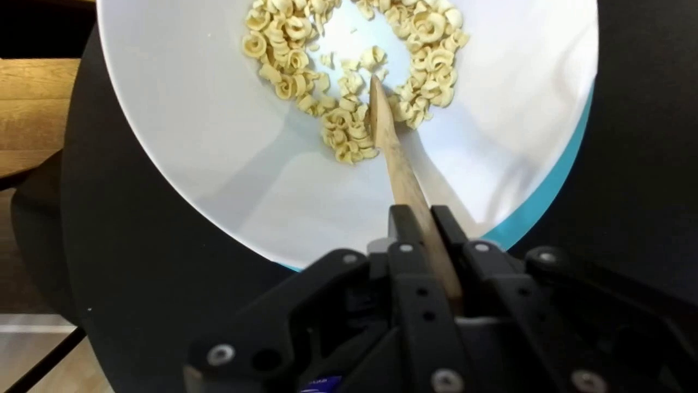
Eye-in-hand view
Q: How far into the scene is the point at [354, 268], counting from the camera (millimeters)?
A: 116 millimeters
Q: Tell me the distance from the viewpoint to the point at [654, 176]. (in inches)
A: 15.8 inches
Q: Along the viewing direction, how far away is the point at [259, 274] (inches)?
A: 18.4 inches
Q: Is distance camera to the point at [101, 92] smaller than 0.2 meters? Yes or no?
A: no
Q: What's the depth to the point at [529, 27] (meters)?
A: 0.258 meters
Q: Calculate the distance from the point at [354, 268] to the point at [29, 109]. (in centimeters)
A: 150.9 centimeters
